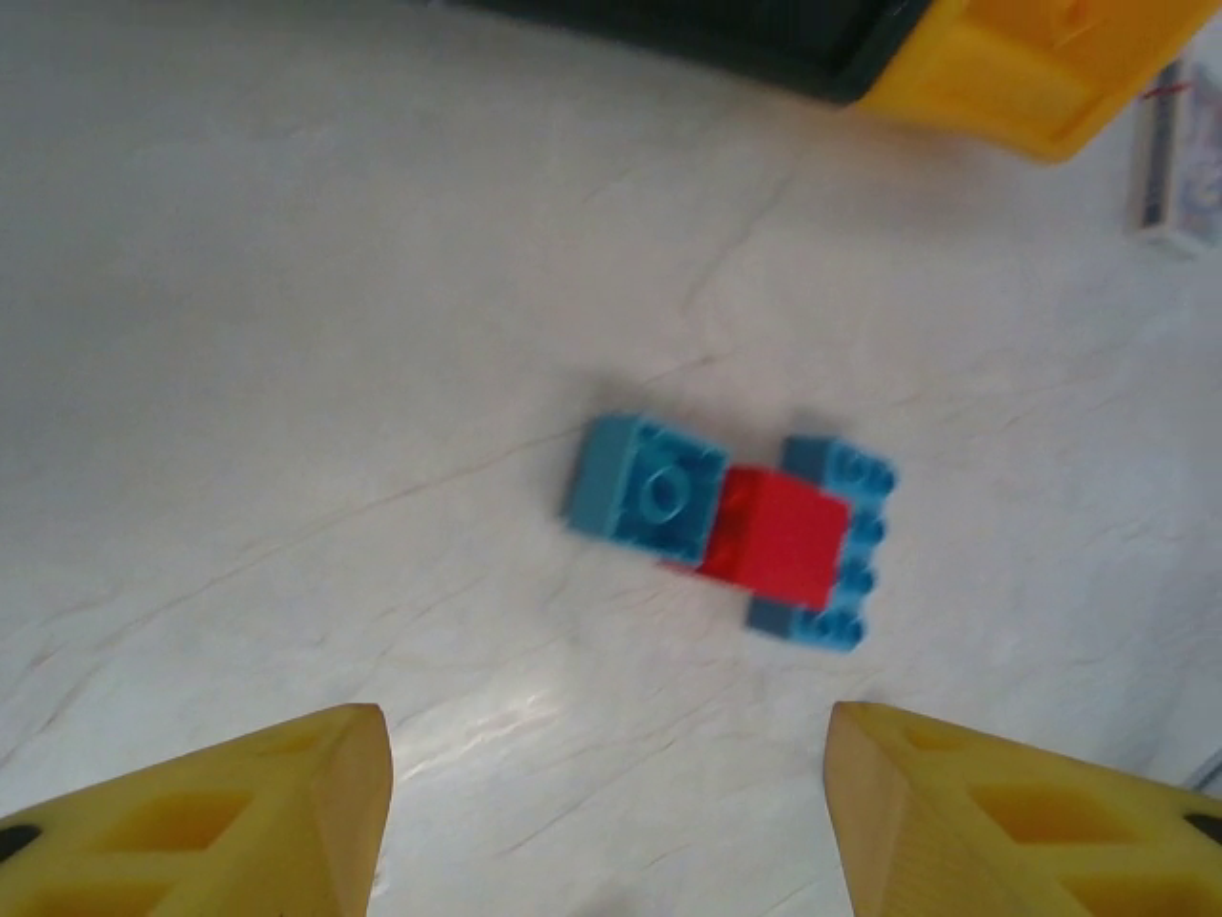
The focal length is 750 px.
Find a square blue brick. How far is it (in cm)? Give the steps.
Position in the image: (646, 488)
Edges: (580, 463), (714, 507)
Span in pixels = sqrt((714 - 580)^2 + (507 - 463)^2) = 141 px
True span ≈ 3.6 cm
Distance from the camera = focal length * true span / span in pixels = 750 * 3.6 / 141 = 19.1 cm
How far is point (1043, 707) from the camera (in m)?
0.354
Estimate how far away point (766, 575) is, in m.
0.197
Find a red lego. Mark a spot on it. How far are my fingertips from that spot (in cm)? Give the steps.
Where the fingertips would meet: at (606, 744), depth ≈ 9.3 cm
Red lego: at (778, 530), depth ≈ 19.8 cm
Ahead = object depth - fingertip depth = 19.8 - 9.3 = 10.5 cm
Right of the fingertips ≈ 4.6 cm
Down from the fingertips ≈ -1.7 cm
Distance = sqrt(ahead^2 + right^2 + down^2) = sqrt(10.5^2 + 4.6^2 + (-1.7)^2) = 11.6 cm
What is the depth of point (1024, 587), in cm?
33.6
